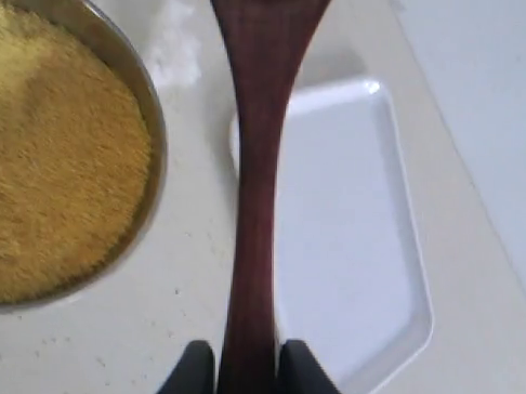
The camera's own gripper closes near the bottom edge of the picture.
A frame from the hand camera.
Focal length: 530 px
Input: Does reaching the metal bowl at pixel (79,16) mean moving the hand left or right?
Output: left
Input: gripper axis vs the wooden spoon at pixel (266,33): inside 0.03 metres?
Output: no
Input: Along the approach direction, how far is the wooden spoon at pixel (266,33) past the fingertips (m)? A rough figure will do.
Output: 0.01
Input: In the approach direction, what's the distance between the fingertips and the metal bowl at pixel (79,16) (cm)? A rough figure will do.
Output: 15
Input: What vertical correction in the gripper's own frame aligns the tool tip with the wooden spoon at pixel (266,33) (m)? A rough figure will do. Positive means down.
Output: -0.07
